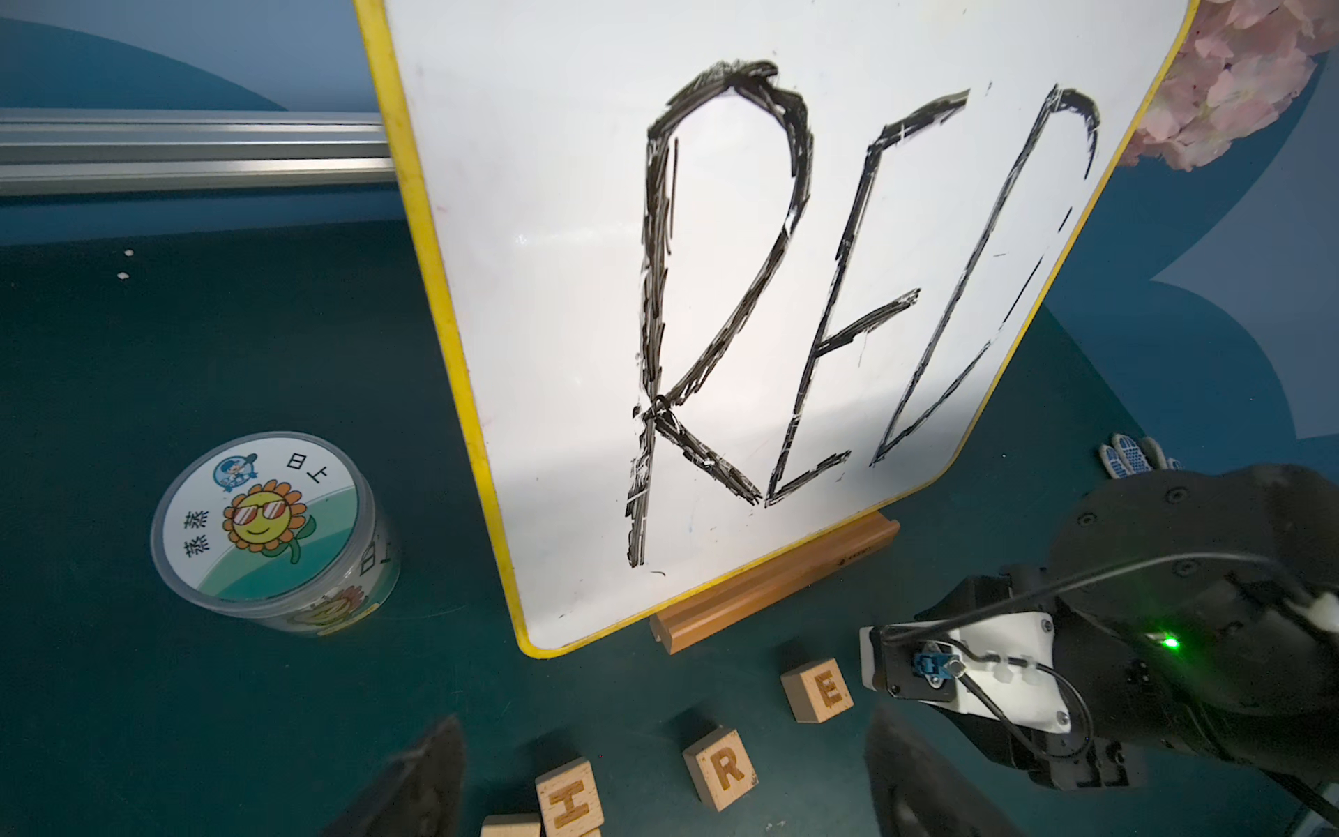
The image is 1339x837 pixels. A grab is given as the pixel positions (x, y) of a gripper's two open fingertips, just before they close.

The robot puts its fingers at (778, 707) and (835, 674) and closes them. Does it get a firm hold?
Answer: Yes

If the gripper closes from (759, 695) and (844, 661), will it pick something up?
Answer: Yes

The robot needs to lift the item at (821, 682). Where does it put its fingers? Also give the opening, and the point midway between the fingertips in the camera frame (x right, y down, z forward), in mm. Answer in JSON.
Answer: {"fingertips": [[765, 723], [847, 663]], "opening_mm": 77, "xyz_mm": [102, 153, 323]}

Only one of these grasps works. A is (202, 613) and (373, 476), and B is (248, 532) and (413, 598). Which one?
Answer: A

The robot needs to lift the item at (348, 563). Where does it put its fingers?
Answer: [[210, 619], [362, 466]]

